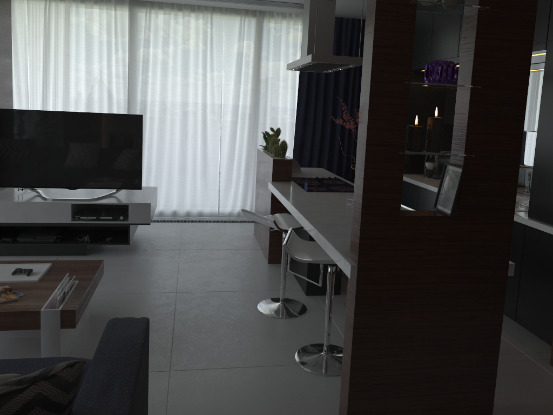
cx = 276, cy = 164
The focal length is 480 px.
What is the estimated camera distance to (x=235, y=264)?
4.28m

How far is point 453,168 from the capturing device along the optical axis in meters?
2.14

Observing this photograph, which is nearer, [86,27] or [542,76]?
[542,76]

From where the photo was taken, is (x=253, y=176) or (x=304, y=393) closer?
(x=304, y=393)

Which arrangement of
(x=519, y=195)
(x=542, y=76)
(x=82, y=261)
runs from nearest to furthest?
1. (x=82, y=261)
2. (x=542, y=76)
3. (x=519, y=195)

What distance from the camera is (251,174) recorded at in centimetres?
599

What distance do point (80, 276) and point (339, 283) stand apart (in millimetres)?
1865

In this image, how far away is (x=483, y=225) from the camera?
2.13m

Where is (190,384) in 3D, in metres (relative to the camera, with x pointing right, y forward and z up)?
(-0.44, 2.42, -1.11)

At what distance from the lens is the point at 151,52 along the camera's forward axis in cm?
564

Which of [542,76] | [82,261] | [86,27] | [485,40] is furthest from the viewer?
[86,27]

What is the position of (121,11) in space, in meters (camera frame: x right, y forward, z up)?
(-1.79, 5.52, 1.78)

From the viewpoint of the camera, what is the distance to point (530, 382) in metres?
2.59

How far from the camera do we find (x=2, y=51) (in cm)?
449

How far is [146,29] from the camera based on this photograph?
5528mm

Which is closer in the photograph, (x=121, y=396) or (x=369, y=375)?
(x=121, y=396)

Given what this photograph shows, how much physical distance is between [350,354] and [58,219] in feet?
10.1

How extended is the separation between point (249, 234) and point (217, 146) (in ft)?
4.04

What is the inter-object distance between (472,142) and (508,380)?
1.44 m

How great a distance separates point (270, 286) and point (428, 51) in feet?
8.81

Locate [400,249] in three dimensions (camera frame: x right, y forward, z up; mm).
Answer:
(541, 2073, -367)

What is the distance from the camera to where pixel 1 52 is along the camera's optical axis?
446 cm

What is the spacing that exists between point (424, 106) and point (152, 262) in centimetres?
324
